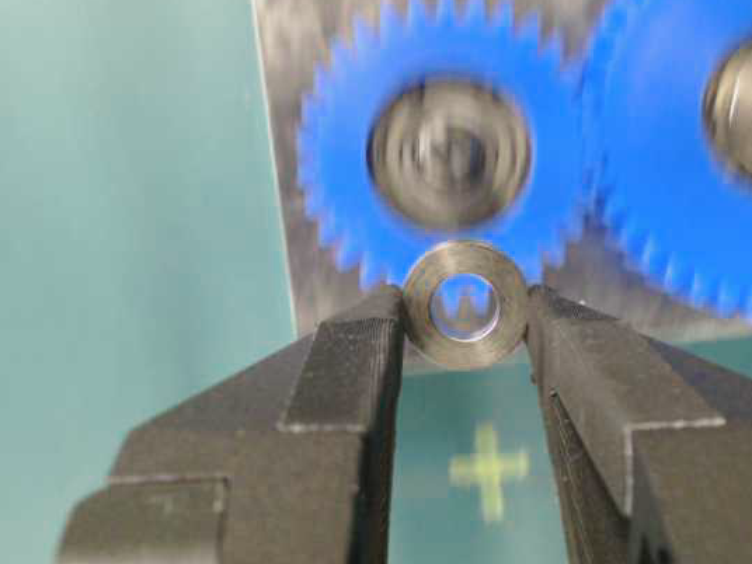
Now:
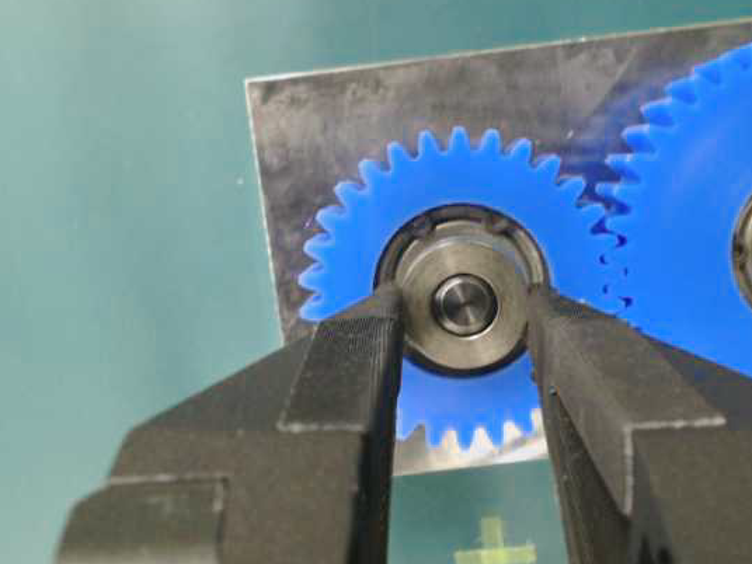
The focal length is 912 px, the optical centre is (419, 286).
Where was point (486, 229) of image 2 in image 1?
[473, 93]
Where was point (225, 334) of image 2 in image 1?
[230, 242]
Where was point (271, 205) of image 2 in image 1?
[274, 103]
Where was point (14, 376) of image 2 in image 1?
[30, 282]
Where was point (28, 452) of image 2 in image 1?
[41, 357]
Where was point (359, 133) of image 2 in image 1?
hidden
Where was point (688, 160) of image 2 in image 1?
[659, 28]
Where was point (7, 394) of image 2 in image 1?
[23, 300]
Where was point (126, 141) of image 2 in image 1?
[141, 56]
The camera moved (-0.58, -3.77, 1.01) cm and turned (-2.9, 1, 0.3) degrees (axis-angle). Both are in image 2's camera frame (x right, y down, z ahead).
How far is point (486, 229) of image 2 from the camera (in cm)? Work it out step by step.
Match in image 1: (473, 93)
Lens distortion: small
Without the rotation = (473, 93) rotated by (2.9, -1, -0.3) degrees = (456, 44)
Disparity in y = 44 - 229 = -185 px
Pixels from centre = 44 - 286 = -242 px
Depth = (focal length * move down - pixels from centre * move ahead) / disparity = (912 * (-3.77) - (-242) * 1.01) / (-185) = (-3438.24 - (-244.42)) / (-185) = -3193.82 / (-185) = 17.3 cm
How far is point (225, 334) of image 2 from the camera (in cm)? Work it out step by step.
Match in image 1: (230, 242)
Lens distortion: small
Without the rotation = (230, 242) rotated by (2.9, -1, -0.3) degrees = (212, 196)
Disparity in y = 196 - 334 = -138 px
Pixels from centre = 196 - 286 = -90 px
Depth = (focal length * move down - pixels from centre * move ahead) / disparity = (912 * (-3.77) - (-90) * 1.01) / (-138) = (-3438.24 - (-90.9)) / (-138) = -3347.34 / (-138) = 24.3 cm
